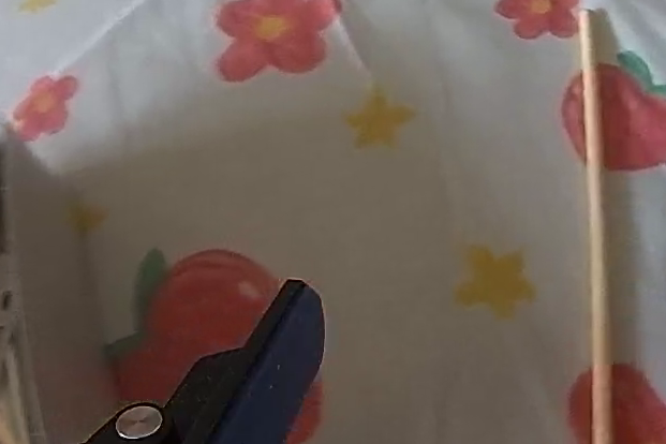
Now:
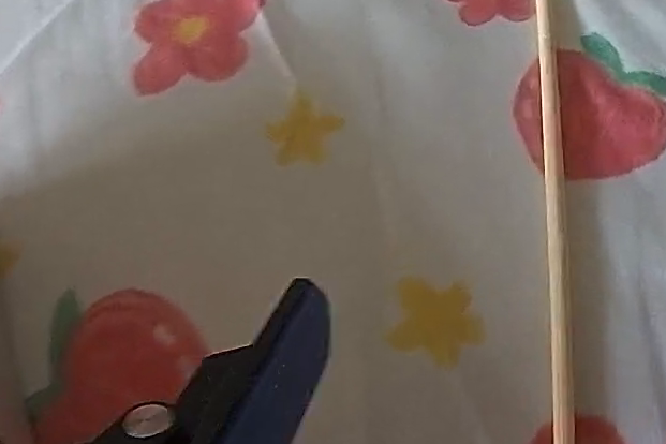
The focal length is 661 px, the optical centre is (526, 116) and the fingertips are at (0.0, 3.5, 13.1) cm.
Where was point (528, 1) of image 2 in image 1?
[572, 21]
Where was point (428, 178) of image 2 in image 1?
[488, 164]
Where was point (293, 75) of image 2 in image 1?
[369, 72]
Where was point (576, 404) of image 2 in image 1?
[612, 354]
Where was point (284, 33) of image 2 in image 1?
[359, 36]
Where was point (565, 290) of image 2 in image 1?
[604, 260]
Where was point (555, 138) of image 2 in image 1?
[596, 136]
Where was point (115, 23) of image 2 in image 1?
[196, 17]
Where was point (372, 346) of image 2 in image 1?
[440, 302]
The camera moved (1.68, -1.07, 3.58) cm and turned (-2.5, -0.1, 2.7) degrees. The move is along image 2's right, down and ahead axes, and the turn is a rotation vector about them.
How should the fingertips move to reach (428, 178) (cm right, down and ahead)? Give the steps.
In image 1: (488, 164)
Lens distortion: small
Corrected for the turn = (488, 164) rotated by (2.5, 0.1, -2.7) degrees = (491, 137)
Shift in x = 491 − 428 = 63 px
Pixels from centre = 491 − 526 = -35 px
Depth = (focal length × move right − pixels from centre × move ahead) / shift = (661 × 1.68 − (-35) × 3.58) / 63 = (1110.48 − (-125.3)) / 63 = 1235.78 / 63 = 19.6 cm
Right of the camera = (x − centre x) × depth / focal length = (428 − 526) × 19.6 / 661 = -2.9 cm
Down from the camera = (y − centre y) × depth / focal length = (178 − 116) × 19.6 / 661 = 1.8 cm
From the fingertips = (right, down, depth) − fingertips = (-2.9, 1.8, 19.6) − (0.0, 3.5, 13.1) = (-2.9, -1.7, 6.5) cm
Between the fingers? no
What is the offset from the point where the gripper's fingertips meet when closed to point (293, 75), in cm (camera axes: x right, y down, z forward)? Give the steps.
In image 1: (369, 72)
Lens distortion: too large to triangulate
Estimated depth ≈ 20.8 cm
Right of the camera ≈ -7.7 cm
Down from the camera ≈ -1.4 cm
From the fingertips = (right, down, depth) − fingertips = (-7.7, -1.4, 20.8) − (0.0, 3.5, 13.1) = (-7.7, -4.9, 7.7) cm
Between the fingers? no
